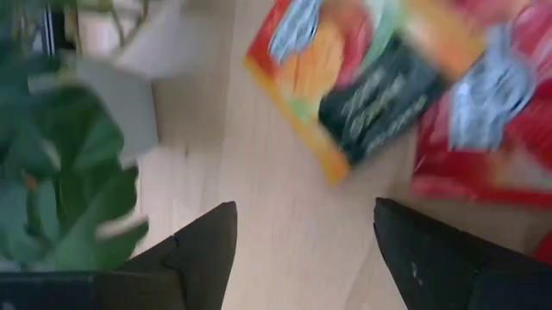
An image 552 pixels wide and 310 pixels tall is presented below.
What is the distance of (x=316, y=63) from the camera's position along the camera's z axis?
0.110 metres

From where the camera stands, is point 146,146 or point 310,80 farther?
point 146,146

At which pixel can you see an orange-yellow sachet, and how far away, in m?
(366, 82), 0.100 m

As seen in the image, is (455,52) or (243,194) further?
(243,194)

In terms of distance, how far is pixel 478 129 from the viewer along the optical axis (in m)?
0.083

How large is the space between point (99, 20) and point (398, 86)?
0.220m

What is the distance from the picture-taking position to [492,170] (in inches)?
3.25

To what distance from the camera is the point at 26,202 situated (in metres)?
0.113

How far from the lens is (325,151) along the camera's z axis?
0.114 metres

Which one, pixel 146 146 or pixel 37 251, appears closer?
pixel 37 251

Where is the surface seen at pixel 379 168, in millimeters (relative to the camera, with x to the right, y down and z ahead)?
(37, 4, 103)

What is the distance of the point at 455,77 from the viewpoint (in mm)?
85

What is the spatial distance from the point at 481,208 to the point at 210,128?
0.125 meters

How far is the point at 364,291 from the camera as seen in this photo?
113 mm

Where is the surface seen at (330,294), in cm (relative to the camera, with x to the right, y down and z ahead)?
(2.3, 6.1, 12.3)

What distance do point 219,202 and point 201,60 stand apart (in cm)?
7.8

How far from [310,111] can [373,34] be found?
0.036 meters

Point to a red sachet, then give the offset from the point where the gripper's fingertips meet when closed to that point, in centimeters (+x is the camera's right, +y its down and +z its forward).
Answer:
(492, 137), offset (5.3, -2.5, -2.8)

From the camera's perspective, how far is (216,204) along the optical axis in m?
0.159
